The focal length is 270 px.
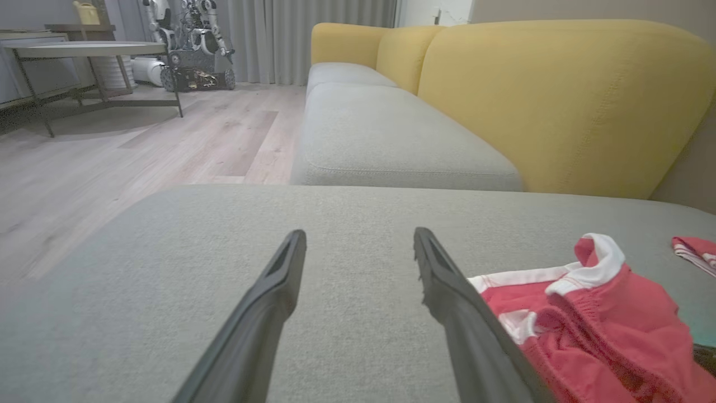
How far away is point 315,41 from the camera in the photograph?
2.52 meters

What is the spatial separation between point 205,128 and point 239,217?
1.73 m

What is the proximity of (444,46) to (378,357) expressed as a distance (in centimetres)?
136.7

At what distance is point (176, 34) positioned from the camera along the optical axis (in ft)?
8.91

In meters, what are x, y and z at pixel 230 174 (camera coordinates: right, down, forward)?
(-0.575, -0.177, 1.227)

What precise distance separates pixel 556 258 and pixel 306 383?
289 mm

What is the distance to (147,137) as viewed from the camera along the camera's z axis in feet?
5.01

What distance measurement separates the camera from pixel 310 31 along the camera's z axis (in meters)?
3.13

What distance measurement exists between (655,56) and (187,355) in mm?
847

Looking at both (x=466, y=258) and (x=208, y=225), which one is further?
(x=208, y=225)

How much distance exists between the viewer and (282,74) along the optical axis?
332.5 centimetres

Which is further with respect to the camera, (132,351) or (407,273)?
(407,273)

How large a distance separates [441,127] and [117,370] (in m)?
0.83

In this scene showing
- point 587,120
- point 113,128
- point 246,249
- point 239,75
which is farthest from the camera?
point 239,75

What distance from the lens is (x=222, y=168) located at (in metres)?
1.27

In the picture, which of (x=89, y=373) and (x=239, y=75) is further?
(x=239, y=75)

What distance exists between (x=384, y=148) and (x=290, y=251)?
23.12 inches

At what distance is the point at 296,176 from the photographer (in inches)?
24.72

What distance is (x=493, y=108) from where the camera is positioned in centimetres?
84.6

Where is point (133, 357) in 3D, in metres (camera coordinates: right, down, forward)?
(-0.161, 0.104, 0.189)

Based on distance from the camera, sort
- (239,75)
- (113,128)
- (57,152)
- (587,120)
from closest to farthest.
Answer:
(587,120) < (57,152) < (113,128) < (239,75)

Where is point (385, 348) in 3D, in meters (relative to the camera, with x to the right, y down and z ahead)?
(0.021, 0.102, 0.205)

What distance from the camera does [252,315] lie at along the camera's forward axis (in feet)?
0.22
